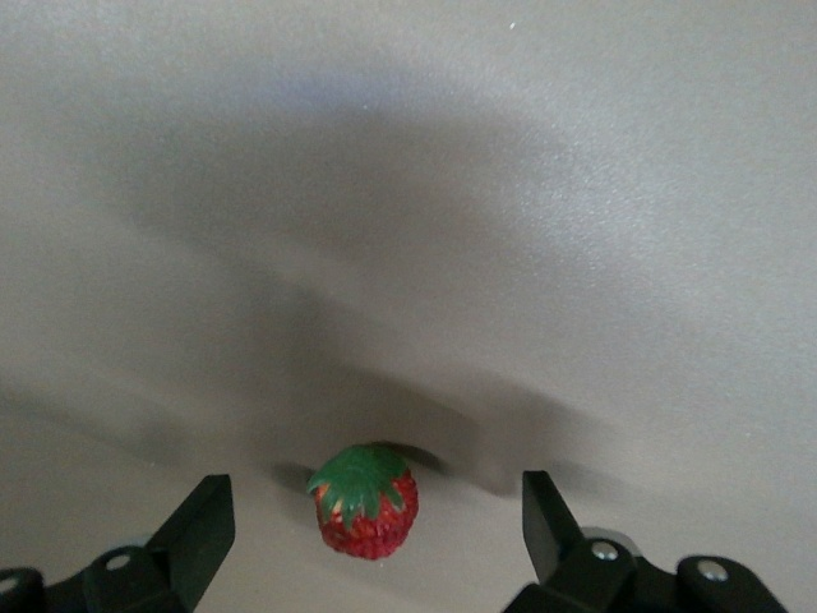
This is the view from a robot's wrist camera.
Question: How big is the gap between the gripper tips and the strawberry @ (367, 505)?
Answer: 2.2 centimetres

